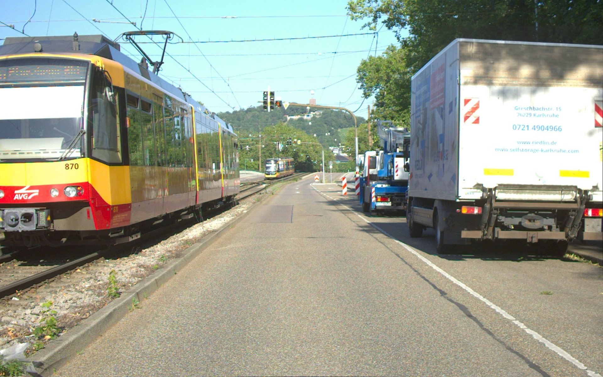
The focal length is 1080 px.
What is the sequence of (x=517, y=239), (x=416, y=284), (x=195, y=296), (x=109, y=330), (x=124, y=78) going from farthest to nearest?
(x=517, y=239), (x=124, y=78), (x=416, y=284), (x=195, y=296), (x=109, y=330)

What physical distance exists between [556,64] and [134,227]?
789cm

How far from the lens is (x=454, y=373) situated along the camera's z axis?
820 centimetres

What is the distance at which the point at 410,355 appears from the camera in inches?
354

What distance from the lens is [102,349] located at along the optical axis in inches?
359

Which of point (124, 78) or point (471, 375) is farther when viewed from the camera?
point (124, 78)

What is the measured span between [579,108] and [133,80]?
7536 millimetres

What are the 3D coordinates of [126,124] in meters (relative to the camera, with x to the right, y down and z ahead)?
(-2.96, -1.02, 18.40)

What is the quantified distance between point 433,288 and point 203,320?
4064 mm

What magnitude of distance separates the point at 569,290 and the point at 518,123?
4.12 meters

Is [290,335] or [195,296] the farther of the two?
[195,296]

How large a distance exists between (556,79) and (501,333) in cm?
818

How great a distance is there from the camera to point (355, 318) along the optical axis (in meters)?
11.2

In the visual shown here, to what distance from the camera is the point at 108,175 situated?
1734cm

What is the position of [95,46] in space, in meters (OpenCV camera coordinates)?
(-3.45, -2.32, 18.25)

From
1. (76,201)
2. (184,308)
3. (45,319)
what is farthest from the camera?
(76,201)

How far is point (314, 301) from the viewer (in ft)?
41.2

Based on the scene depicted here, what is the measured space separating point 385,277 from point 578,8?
21.1 m

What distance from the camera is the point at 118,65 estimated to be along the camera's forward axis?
17874mm

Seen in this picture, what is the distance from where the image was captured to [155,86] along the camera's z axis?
69.9 ft

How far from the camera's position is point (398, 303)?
1252cm

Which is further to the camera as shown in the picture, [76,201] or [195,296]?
[76,201]

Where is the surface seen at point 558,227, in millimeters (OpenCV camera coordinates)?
(4378, 721, 18189)
